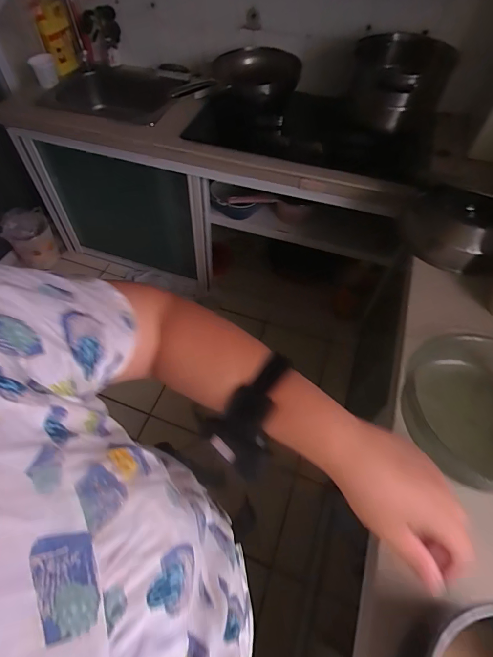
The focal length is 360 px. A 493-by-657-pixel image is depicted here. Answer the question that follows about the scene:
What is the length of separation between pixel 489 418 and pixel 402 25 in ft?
4.228

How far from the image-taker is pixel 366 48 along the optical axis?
116.4 cm

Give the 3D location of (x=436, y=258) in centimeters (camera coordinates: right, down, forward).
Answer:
(45.3, -17.4, 90.5)

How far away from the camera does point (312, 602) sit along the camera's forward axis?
3.861 feet

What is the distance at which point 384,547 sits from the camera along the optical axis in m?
0.589

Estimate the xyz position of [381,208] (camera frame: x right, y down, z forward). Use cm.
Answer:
(41.0, -37.4, 113.3)

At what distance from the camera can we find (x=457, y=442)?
0.670m

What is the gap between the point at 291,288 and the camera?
1805 millimetres

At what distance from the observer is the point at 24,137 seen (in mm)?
1278

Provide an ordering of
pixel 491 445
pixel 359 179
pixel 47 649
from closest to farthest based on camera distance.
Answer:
pixel 47 649
pixel 491 445
pixel 359 179

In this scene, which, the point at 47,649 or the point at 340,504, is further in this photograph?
the point at 340,504

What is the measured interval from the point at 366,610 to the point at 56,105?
1.660 meters

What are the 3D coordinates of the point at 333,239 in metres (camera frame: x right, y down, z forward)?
(0.347, -0.366, 1.480)

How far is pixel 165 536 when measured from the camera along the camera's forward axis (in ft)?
0.716

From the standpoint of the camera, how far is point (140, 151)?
1149 mm

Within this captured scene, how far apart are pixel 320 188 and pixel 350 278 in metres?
0.630

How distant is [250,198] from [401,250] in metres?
0.552

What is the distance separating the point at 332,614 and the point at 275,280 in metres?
1.280

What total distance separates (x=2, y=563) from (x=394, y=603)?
57.6 cm

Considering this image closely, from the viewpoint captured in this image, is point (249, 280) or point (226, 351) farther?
point (249, 280)

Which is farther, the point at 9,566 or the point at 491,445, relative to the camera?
the point at 491,445

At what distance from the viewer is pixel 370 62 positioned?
1.193m

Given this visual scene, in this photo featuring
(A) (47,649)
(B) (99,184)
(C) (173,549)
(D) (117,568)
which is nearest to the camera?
(A) (47,649)
